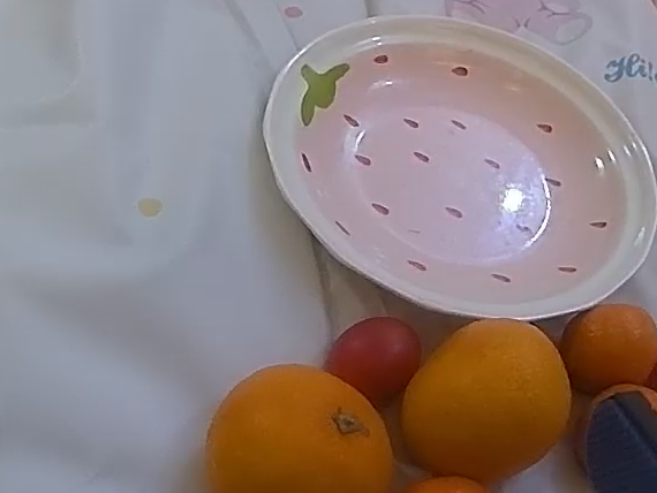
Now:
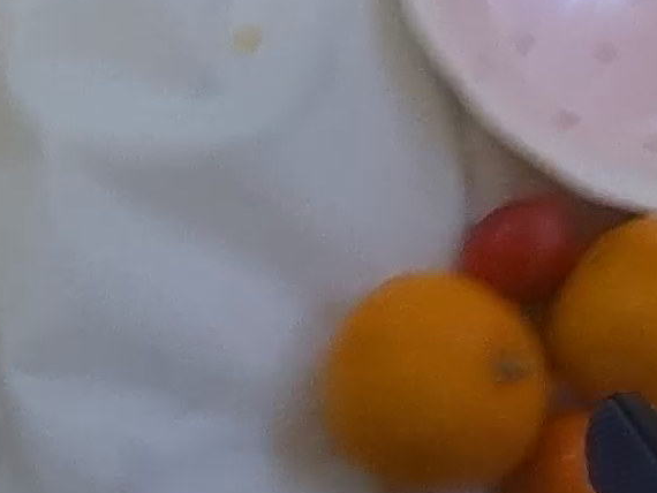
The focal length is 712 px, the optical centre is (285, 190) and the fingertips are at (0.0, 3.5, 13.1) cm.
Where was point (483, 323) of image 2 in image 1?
[330, 394]
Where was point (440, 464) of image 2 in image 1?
out of view
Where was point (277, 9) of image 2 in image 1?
[175, 185]
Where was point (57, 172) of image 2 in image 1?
out of view
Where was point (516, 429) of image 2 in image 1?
[374, 491]
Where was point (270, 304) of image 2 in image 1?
[167, 400]
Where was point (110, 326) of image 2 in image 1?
[35, 411]
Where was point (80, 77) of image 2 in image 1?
[20, 229]
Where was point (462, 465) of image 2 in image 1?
out of view
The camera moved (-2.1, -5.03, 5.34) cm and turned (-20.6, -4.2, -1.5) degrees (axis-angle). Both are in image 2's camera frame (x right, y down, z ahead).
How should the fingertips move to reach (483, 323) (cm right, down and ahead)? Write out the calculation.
Match in image 1: (330, 394)
Lens distortion: small
Without the rotation = (330, 394) rotated by (20.6, 4.2, 1.5) degrees = (379, 135)
Disparity in y = 135 − 323 = -188 px
Pixels from centre = 135 − 190 = -55 px
Depth = (focal length × move down − pixels from centre × move ahead) ÷ disparity = (712 × (-5.03) − (-55) × 5.34) ÷ (-188) = (-3581.36 − (-293.7)) ÷ (-188) = -3287.66 ÷ (-188) = 17.5 cm
Right of the camera ≈ 5.1 cm
Down from the camera ≈ 3.4 cm
Offset = (right, down, depth) − fingertips = (5.1, 3.4, 17.5) − (0.0, 3.5, 13.1) = (5.1, -0.1, 4.4) cm
If I closed now, would that point be between the fingertips? no
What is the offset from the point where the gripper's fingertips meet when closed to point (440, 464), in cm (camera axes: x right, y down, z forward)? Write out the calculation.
Match in image 1: out of view, so can't triangulate
Estimated depth ≈ 16.8 cm
Right of the camera ≈ 3.9 cm
Down from the camera ≈ 7.0 cm
Offset = (right, down, depth) − fingertips = (3.9, 7.0, 16.8) − (0.0, 3.5, 13.1) = (3.9, 3.5, 3.7) cm
If I closed now, would that point be between the fingertips? no
